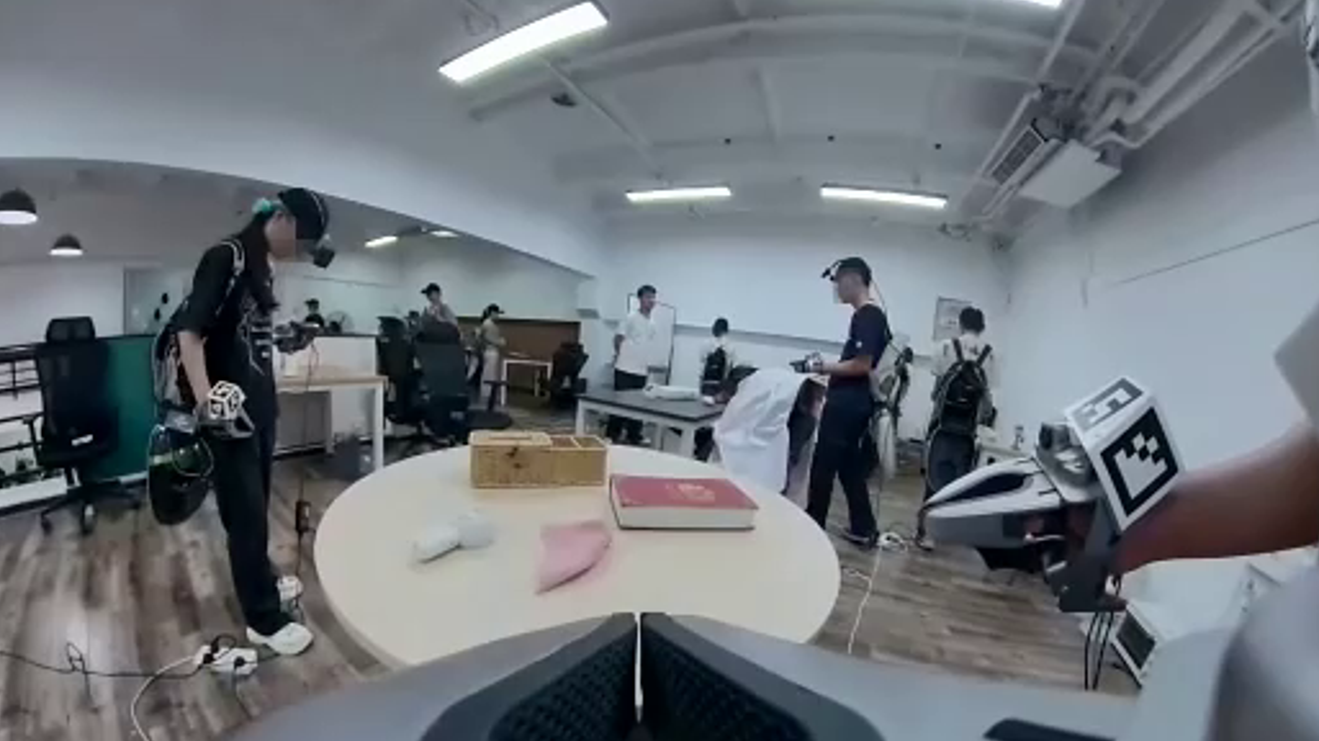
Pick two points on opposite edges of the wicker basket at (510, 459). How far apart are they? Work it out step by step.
Actual size ≈ 30.2 cm
Edge pixels: (471, 460), (605, 460)
Apparent size = 605 − 471 = 134 px
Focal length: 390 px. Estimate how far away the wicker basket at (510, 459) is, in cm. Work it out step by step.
Depth = focal length × actual size ÷ apparent size = 390 × 30.2 ÷ 134 = 87.9 cm
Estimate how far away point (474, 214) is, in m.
3.863
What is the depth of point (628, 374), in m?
3.928
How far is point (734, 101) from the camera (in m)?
3.017
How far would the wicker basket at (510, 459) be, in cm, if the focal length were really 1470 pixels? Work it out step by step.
Depth = focal length × actual size ÷ apparent size = 1470 × 30.2 ÷ 134 = 331.3 cm
